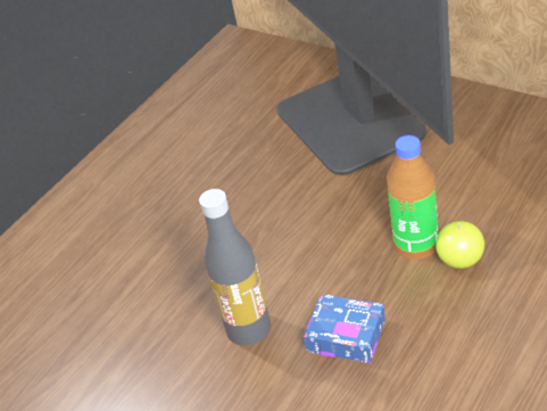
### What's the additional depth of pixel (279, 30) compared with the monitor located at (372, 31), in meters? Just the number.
0.50

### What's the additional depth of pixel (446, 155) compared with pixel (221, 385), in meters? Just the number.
0.25

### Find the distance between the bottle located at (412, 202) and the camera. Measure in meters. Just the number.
1.25

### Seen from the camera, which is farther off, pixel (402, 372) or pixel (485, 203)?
pixel (485, 203)

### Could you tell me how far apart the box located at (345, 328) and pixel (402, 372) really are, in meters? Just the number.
0.09

